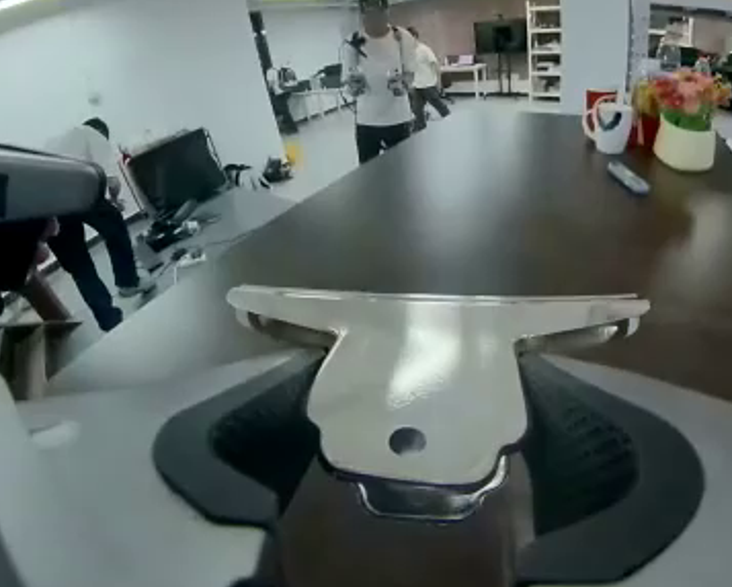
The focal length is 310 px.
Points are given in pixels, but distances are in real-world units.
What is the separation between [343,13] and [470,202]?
626.9 cm

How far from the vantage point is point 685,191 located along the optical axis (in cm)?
30.1

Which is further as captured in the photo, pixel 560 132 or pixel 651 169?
pixel 560 132

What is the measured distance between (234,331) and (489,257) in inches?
11.59

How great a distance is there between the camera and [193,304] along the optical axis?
1.308 ft

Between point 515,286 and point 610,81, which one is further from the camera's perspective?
point 610,81

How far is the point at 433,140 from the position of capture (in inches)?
25.75

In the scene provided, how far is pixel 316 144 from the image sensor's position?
4.31 metres

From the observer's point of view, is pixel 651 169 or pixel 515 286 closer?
pixel 515 286

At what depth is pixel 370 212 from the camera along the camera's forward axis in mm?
468

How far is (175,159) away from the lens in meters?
2.43

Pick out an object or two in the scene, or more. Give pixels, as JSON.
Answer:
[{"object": "clip", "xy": [415, 384]}]

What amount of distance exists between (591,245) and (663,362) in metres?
0.16

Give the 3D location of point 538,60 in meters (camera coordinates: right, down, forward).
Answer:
(2.635, -3.544, 3.412)

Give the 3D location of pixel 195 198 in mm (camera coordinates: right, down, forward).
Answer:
(-1613, -806, 2692)

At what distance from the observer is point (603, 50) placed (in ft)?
1.72

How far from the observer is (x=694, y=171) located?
324mm

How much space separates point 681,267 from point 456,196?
0.32 metres
